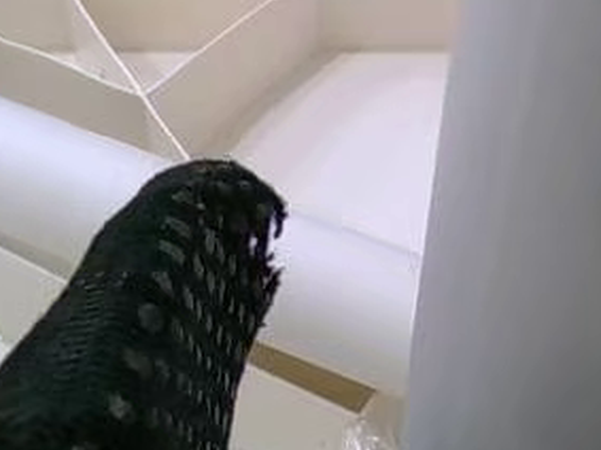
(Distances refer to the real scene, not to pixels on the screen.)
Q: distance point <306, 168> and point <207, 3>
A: ~8 cm
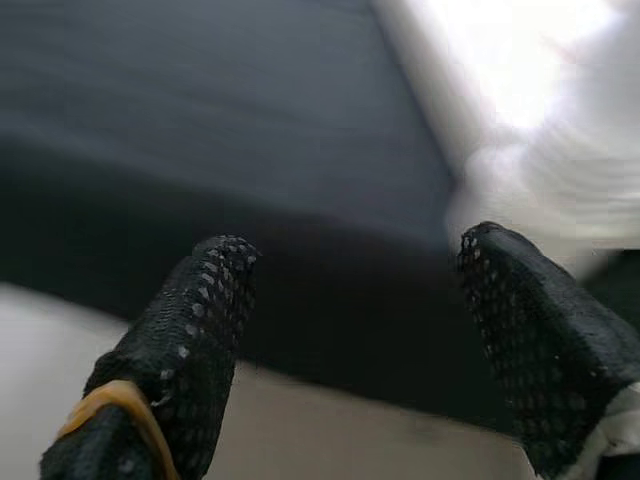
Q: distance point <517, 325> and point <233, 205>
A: ~10 cm
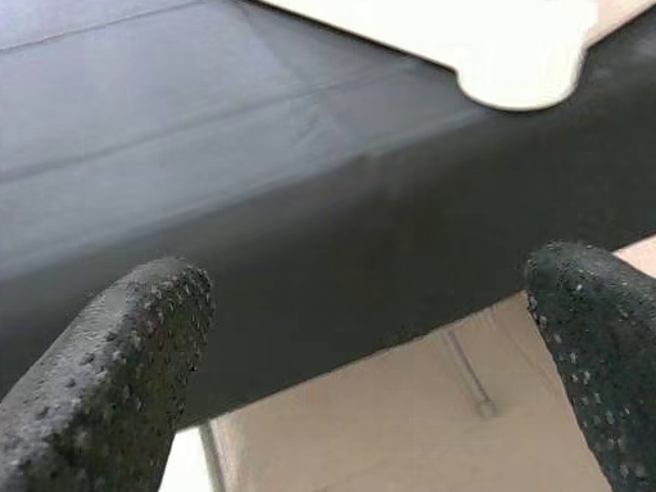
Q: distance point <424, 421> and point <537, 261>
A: ~82 cm
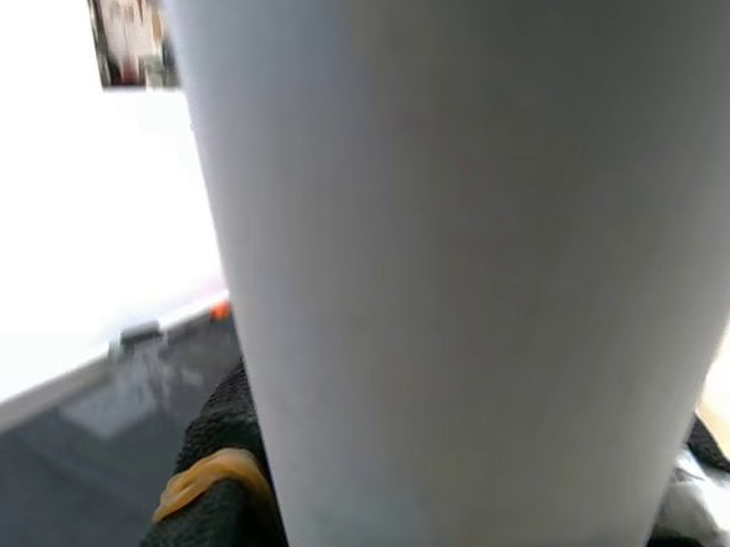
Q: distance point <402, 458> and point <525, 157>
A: ~3 cm
